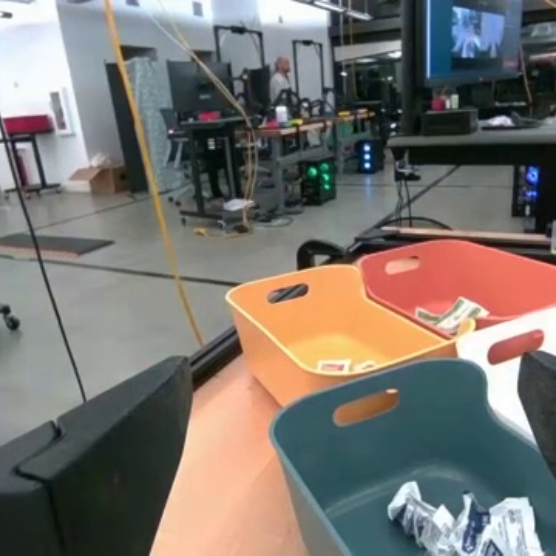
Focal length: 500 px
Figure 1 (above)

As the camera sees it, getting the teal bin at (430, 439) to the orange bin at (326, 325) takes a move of 6.2 cm left, 6.2 cm up and 19.3 cm forward.
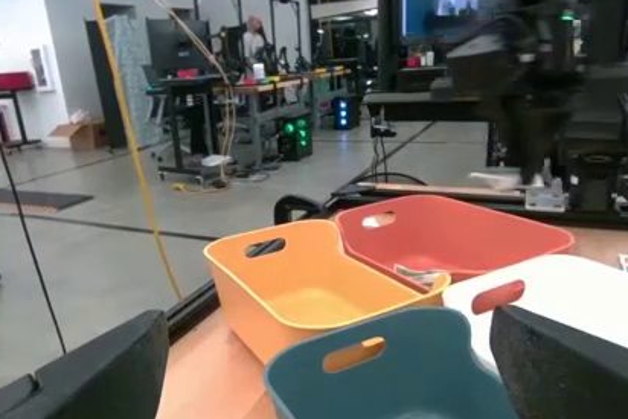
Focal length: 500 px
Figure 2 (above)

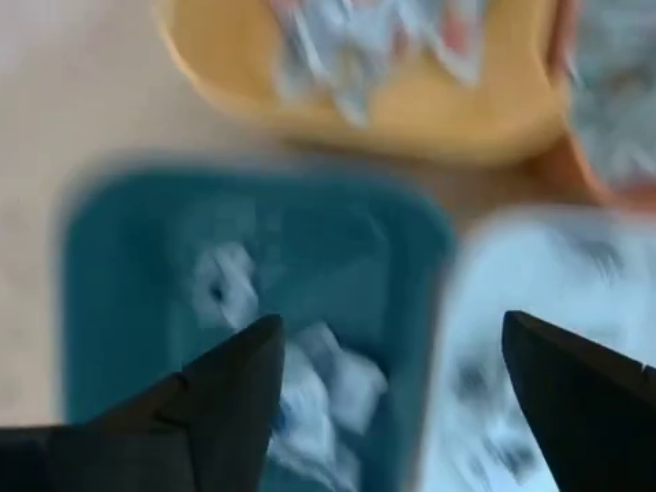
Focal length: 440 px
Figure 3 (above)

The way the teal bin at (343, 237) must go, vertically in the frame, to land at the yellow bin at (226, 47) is up.
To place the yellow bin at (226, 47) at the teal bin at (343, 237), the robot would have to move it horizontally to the right in the image.
